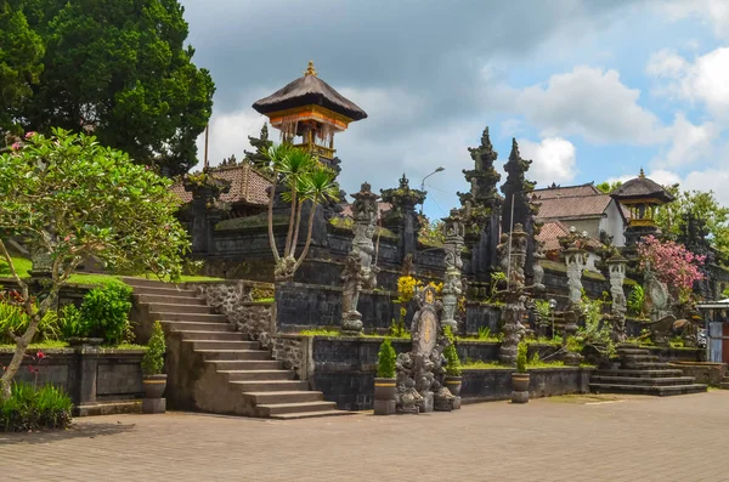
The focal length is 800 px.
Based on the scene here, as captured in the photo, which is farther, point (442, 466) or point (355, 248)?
point (355, 248)

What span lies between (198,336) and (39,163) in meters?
6.04

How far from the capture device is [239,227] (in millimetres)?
25906

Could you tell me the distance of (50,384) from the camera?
14656 millimetres

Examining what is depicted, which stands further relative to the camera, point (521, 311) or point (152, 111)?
point (152, 111)

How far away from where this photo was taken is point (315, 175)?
71.2 feet

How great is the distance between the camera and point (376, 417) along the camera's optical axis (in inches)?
666

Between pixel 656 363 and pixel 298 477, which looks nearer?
pixel 298 477

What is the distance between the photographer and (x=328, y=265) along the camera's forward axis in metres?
24.5

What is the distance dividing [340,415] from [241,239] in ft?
33.7

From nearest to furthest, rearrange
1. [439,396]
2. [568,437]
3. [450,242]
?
1. [568,437]
2. [439,396]
3. [450,242]

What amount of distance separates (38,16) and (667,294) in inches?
1127

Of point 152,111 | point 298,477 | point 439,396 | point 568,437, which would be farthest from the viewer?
point 152,111

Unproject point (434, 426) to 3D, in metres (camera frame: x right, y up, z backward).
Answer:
(1.33, -3.54, -15.34)

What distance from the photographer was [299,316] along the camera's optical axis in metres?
18.4

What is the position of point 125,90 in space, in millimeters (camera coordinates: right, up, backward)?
(-8405, 5304, -28312)

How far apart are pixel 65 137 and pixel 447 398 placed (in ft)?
34.5

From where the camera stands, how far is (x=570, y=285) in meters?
29.8

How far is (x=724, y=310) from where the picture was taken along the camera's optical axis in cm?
3372

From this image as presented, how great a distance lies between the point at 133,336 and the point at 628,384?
16.9 m

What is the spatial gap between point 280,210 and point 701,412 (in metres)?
13.4

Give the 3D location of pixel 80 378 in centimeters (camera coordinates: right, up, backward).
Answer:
(-544, -263, -1541)

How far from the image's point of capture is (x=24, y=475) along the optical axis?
870cm
